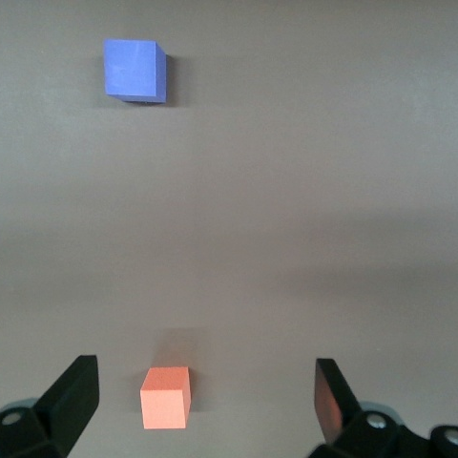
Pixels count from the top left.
Prompt: If this image loads line by line from the bottom up, which of the orange block at (165, 390) or the sky-blue block at (135, 62) appears on screen first?
Response: the orange block

Prompt: Does the sky-blue block at (135, 62) come before or after the image centre in a right-to-left scan?
Response: after

